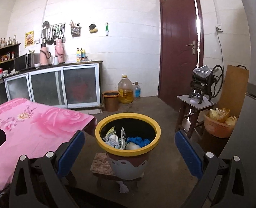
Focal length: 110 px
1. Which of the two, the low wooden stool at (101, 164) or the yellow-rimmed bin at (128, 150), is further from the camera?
the low wooden stool
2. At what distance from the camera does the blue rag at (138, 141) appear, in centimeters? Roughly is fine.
52 centimeters
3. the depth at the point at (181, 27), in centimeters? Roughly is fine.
121 centimeters
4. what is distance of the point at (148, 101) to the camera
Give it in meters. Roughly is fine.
2.06 meters
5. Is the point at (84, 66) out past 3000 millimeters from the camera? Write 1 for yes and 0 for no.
0
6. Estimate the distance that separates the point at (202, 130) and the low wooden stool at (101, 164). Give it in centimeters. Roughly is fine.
113 centimeters
